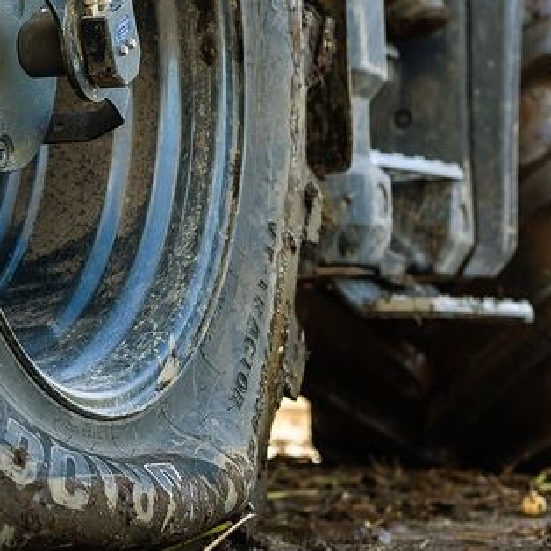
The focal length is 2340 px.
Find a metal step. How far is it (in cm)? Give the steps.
Pixel: (429, 304)
Opposite edges: (337, 292), (536, 314)
Size in the image = √((536 - 337)² + (314 - 292)²) = 200 px
Actual size ≈ 35.2 cm
Depth = focal length × actual size / size in the image = 2340 × 35.2 / 200 = 411.8 cm
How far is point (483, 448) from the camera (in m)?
5.105
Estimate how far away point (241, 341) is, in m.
3.291
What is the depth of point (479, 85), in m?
4.498
